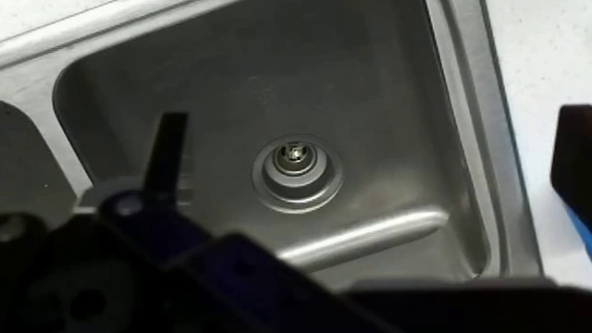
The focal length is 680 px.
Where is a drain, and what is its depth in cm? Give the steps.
Pixel: (297, 165)
Endpoints: (253, 181), (339, 167)
Apparent span = √((339 − 253)² + (181 − 167)²) = 87 px
Actual span ≈ 10.5 cm
Depth = focal length × actual span ÷ apparent span = 680 × 10.5 ÷ 87 = 82.1 cm
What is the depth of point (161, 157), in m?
0.13
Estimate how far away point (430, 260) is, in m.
0.81
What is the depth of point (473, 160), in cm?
65.7
